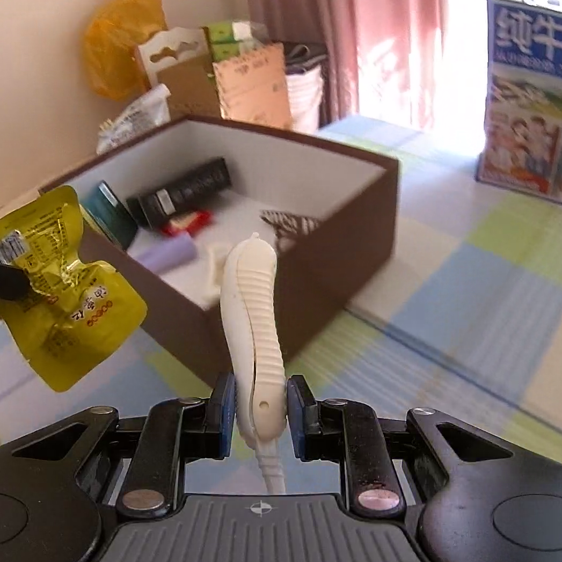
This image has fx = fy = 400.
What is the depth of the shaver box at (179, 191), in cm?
52.6
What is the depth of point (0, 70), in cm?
116.6
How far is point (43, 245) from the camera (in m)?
0.204
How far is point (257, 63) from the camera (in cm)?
122.2
